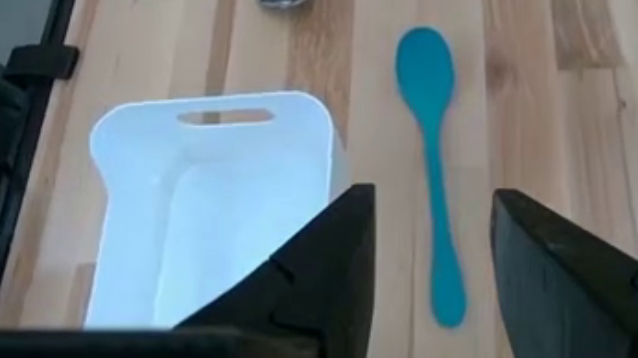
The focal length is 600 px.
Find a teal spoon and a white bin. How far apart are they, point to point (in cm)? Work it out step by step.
Teal spoon: pixel (423, 50), depth ≈ 37.8 cm
White bin: pixel (218, 187), depth ≈ 38.4 cm
Difference in the image plane ≈ 15.7 cm
Depth difference = 38.4 - 37.8 = 0.6 cm
Straight-line distance = sqrt(difference in the image plane^2 + depth difference^2) = sqrt(15.7^2 + 0.6^2) = 15.7 cm
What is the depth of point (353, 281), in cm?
7.7
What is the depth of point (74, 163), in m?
0.416
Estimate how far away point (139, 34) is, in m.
0.450
